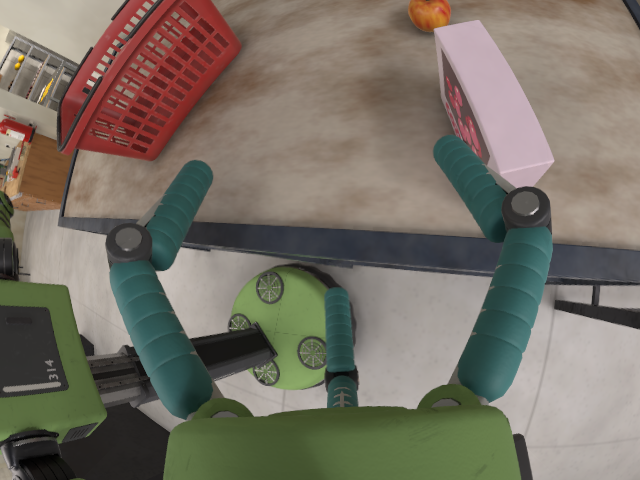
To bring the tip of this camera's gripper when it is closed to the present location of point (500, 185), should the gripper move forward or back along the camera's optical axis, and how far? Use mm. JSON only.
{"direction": "back", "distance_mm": 56}

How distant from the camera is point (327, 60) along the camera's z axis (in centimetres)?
45.2

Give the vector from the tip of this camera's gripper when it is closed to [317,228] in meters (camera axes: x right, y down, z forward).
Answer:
(-0.007, -0.004, 0.275)

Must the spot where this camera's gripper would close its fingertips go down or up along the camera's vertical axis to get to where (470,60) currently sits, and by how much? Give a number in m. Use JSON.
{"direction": "up", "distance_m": 0.160}

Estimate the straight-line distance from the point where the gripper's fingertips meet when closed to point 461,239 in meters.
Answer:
0.26

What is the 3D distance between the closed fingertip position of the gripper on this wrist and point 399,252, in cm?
24.7

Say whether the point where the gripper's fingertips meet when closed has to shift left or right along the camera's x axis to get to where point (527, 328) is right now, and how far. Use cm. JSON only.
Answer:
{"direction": "right", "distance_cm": 4.1}

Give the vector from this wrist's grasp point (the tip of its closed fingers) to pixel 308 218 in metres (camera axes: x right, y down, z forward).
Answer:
(-0.020, -0.019, 0.294)

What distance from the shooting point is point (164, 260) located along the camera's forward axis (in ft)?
0.25

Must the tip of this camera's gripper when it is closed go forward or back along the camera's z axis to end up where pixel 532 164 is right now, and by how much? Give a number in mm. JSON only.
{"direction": "forward", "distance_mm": 64}

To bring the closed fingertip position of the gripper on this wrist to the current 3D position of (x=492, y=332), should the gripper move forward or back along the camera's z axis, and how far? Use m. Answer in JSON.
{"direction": "back", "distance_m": 0.077}

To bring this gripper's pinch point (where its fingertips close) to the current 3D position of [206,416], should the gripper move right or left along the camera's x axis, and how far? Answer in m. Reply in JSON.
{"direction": "left", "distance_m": 0.026}

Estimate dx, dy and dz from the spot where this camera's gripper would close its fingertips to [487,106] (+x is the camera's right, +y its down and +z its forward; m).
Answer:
(0.143, -0.105, 0.083)

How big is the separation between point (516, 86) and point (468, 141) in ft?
0.30

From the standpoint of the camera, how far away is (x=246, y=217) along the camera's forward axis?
468 millimetres

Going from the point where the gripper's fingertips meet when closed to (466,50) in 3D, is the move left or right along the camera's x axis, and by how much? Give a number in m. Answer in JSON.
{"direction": "right", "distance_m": 0.140}

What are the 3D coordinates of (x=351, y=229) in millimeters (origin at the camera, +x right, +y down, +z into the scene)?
(41, -14, 387)

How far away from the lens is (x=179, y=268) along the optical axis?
1778mm

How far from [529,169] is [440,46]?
0.519ft

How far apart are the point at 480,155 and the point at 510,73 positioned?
0.09 meters
